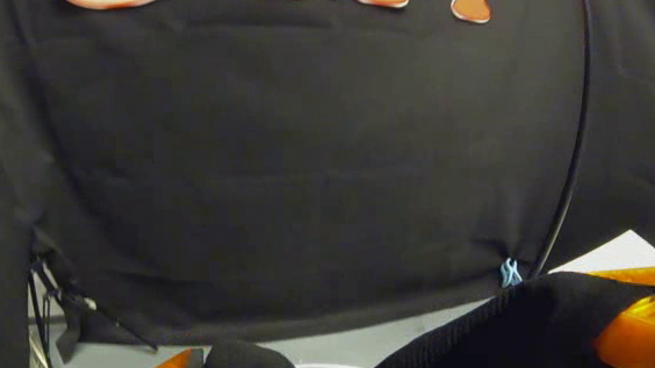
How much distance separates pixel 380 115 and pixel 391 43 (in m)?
0.190

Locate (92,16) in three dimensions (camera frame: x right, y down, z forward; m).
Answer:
(-0.446, -0.399, 0.571)

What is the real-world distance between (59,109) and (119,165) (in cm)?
20.5

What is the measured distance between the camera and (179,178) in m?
0.800

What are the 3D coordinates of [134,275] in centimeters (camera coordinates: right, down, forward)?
(-52.3, 29.8, 90.1)

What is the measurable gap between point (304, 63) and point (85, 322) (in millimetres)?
1025

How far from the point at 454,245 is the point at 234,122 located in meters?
0.816

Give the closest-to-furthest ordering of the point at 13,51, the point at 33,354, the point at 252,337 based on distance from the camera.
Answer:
the point at 13,51 < the point at 33,354 < the point at 252,337

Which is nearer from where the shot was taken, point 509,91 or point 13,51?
point 13,51

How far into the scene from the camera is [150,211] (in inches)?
32.30

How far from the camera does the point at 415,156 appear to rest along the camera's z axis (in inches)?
36.62

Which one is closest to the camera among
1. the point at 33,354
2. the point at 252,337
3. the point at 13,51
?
the point at 13,51

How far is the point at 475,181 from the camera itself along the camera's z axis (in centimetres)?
102.1

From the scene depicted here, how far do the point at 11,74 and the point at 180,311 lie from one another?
2.926 ft

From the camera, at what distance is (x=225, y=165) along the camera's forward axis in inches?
32.21

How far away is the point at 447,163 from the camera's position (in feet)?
3.163

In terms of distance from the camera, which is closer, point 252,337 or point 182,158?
point 182,158

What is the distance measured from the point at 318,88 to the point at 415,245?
0.602 meters

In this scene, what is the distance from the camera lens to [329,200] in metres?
0.940

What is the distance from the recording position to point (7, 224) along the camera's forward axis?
596 mm

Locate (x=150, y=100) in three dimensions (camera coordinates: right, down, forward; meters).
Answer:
(-0.362, -0.204, 0.697)

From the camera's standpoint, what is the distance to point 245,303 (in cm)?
104.8
